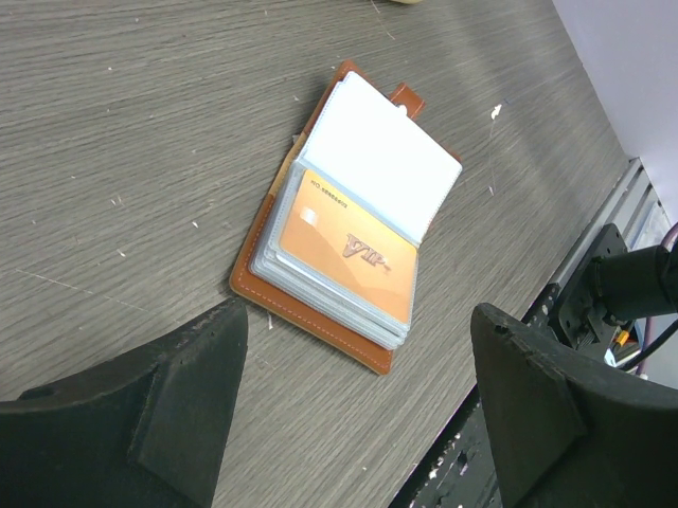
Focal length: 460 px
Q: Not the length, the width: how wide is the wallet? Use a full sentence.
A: The wallet is approximately 9.5 centimetres in width.
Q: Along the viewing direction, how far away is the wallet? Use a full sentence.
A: The distance between the lens and the wallet is 22.5 centimetres.
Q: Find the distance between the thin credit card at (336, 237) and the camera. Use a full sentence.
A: The range from the camera to the thin credit card at (336, 237) is 23.7 centimetres.
